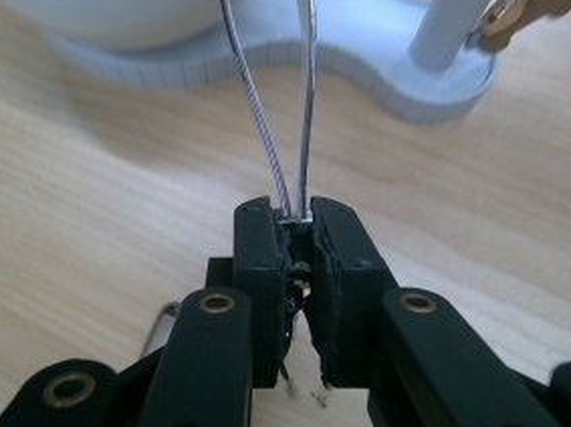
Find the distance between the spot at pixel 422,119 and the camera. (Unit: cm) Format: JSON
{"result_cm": 20}
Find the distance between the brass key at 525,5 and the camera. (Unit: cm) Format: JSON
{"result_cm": 17}
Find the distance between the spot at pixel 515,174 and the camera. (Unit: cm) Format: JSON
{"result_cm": 20}
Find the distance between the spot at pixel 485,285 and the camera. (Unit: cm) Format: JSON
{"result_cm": 18}
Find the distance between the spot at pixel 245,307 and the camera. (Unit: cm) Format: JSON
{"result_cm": 7}
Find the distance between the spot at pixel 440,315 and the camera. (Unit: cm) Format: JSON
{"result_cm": 7}
